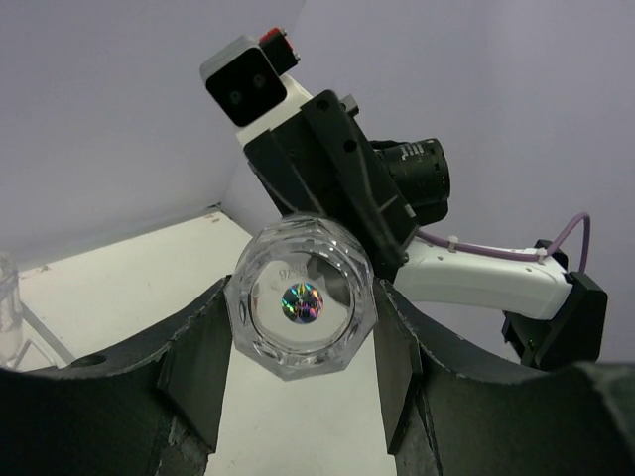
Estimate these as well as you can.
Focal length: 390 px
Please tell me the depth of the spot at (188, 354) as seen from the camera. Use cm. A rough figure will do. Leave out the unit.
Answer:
9
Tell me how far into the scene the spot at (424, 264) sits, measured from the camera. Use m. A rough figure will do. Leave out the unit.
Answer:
0.35
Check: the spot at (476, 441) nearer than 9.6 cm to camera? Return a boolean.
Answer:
true
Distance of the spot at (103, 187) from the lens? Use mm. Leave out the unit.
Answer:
678
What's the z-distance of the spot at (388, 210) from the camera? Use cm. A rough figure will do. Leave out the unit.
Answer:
23
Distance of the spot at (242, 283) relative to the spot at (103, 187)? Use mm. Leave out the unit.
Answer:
665
